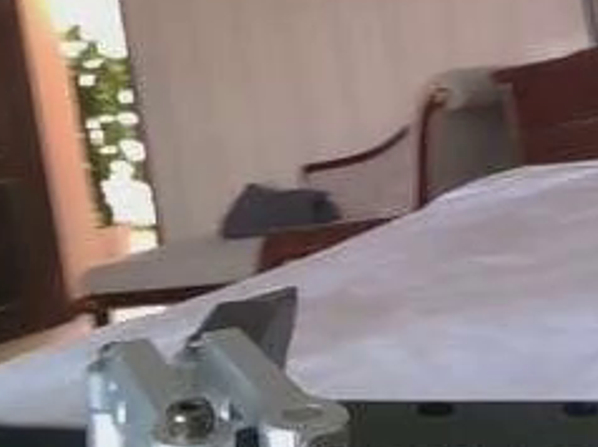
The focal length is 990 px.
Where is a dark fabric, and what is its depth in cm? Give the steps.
Position in the image: (265, 209)
Edges: (229, 210), (337, 210)
Span in pixels = 337 - 229 = 108 px
True span: about 46.5 cm
Depth = focal length * true span / span in pixels = 990 * 46.5 / 108 = 426.2 cm
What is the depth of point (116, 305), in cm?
396.5
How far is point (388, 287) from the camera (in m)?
0.887
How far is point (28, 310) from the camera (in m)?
5.073
